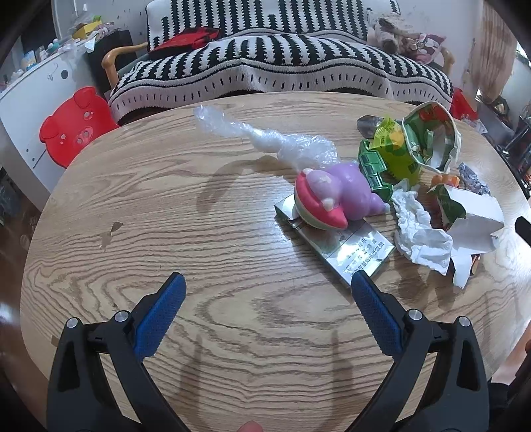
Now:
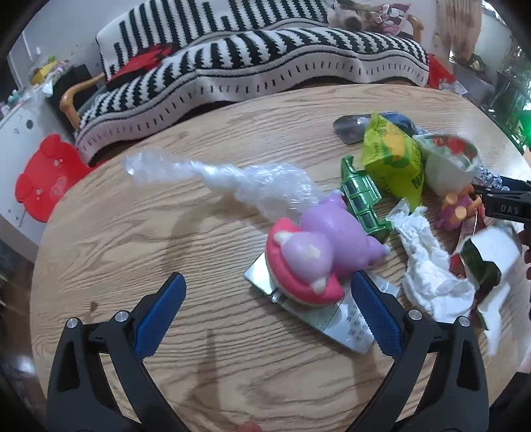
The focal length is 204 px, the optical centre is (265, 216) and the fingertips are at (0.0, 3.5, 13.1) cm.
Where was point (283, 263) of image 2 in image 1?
[306, 186]
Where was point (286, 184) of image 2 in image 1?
[319, 149]
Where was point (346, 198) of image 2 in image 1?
[361, 165]
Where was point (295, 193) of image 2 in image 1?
[325, 157]
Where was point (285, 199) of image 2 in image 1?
[317, 160]
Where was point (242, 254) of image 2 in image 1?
[274, 193]
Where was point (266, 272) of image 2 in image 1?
[294, 204]
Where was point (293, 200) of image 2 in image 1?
[323, 161]
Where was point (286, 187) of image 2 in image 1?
[319, 152]
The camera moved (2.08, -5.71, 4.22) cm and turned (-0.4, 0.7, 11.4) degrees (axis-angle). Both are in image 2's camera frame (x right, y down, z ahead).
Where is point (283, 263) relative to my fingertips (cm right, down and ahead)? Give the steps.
Same point in image 1: (306, 186)
Lens distortion: small
Corrected for the turn = (306, 186) rotated by (0.4, -0.7, -11.4) degrees = (297, 177)
Disparity in y = 177 - 263 = -86 px
Pixels from centre = 177 - 216 = -39 px
Depth = (focal length · move down - pixels from centre · move ahead) / disparity = (204 · (-5.71) - (-39) · 4.22) / (-86) = (-1164.84 - (-164.58)) / (-86) = -1000.26 / (-86) = 11.6 cm
Right of the camera = (x - centre x) · depth / focal length = (283 - 265) · 11.6 / 204 = 1.0 cm
Down from the camera = (y - centre y) · depth / focal length = (263 - 216) · 11.6 / 204 = 2.7 cm
From the fingertips = (right, down, depth) - fingertips = (1.0, 2.7, 11.6) - (0.0, 3.5, 13.1) = (1.0, -0.8, -1.5) cm
Between the fingers? maybe
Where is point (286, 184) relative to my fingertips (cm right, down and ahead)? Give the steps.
Same point in image 1: (319, 149)
Lens distortion: too large to triangulate
Depth by eye ≈ 16.4 cm
Right of the camera = (x - centre x) · depth / focal length = (286 - 265) · 16.4 / 204 = 1.7 cm
Down from the camera = (y - centre y) · depth / focal length = (184 - 216) · 16.4 / 204 = -2.6 cm
From the fingertips = (right, down, depth) - fingertips = (1.7, -2.6, 16.4) - (0.0, 3.5, 13.1) = (1.7, -6.1, 3.3) cm
Between the fingers? no
